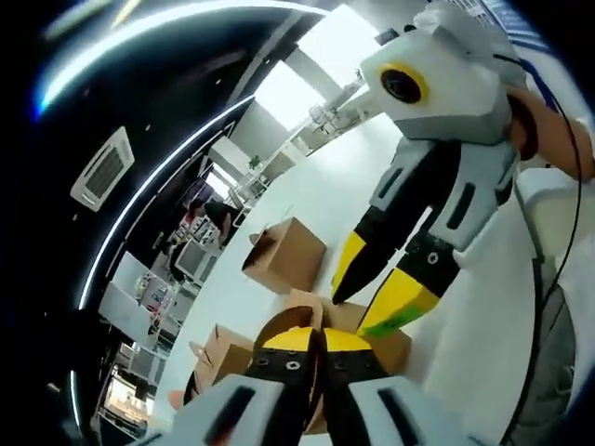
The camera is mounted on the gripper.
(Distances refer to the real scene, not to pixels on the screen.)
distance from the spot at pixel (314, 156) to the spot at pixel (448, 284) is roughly 93.3cm
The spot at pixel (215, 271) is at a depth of 89.8cm.
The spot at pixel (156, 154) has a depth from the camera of 253.4cm.
